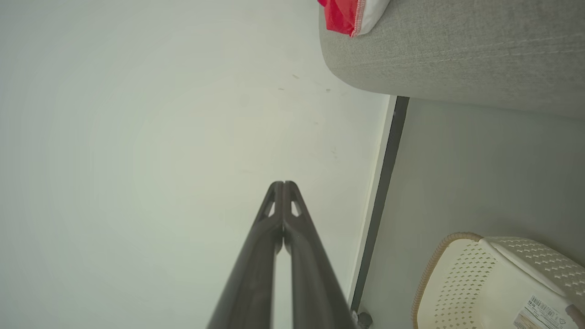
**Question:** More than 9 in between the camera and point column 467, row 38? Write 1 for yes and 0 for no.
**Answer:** 0

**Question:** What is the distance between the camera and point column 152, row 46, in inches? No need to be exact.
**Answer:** 20 in or so.

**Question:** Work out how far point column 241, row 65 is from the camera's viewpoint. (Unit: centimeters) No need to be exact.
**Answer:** Estimated at 54 cm.

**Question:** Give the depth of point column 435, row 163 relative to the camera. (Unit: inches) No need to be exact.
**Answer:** Point column 435, row 163 sits about 22 in away.

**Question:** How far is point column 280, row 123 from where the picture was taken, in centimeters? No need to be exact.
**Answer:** Around 61 cm.

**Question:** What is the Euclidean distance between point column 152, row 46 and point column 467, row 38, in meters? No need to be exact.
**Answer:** They're about 0.60 m apart.

